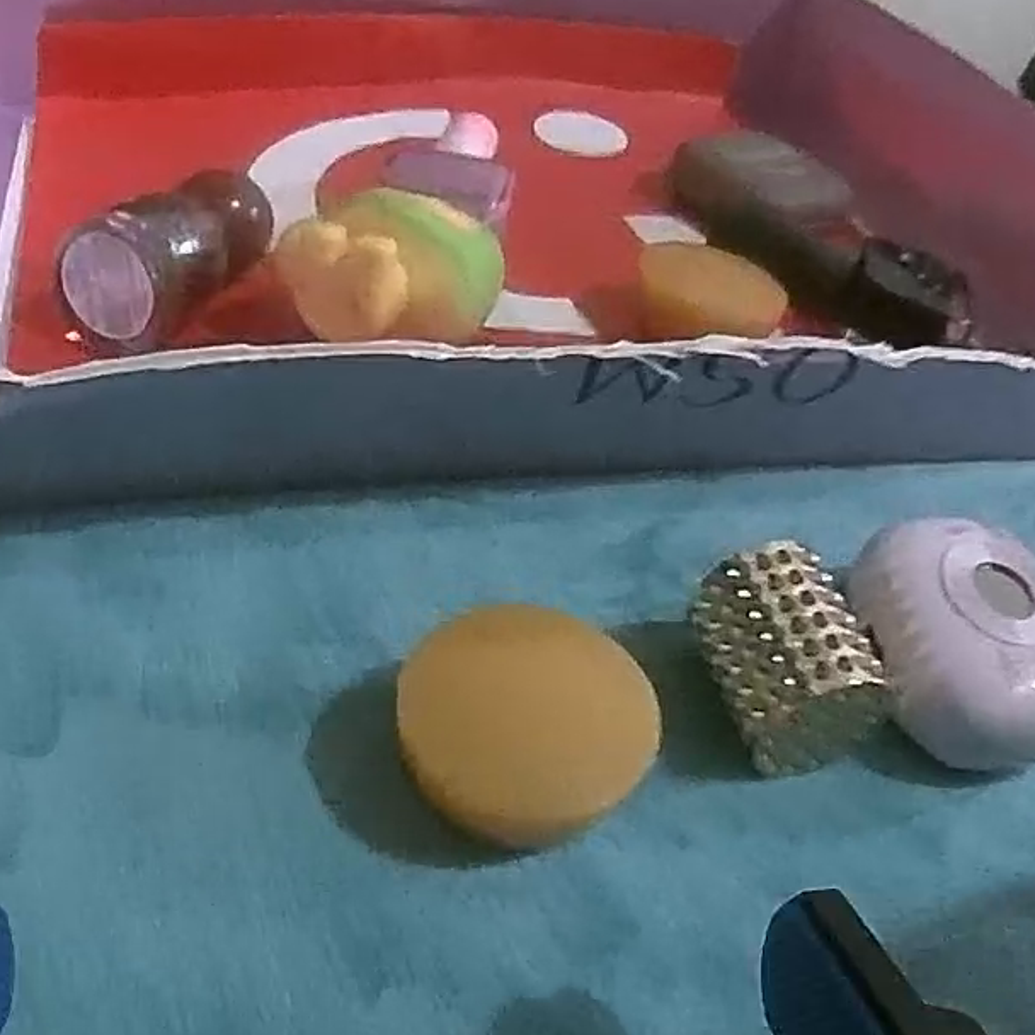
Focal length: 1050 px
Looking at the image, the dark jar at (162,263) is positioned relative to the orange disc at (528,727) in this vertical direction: up.
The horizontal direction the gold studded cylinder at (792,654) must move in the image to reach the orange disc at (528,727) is left.
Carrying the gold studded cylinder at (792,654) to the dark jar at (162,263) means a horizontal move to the left in the frame.
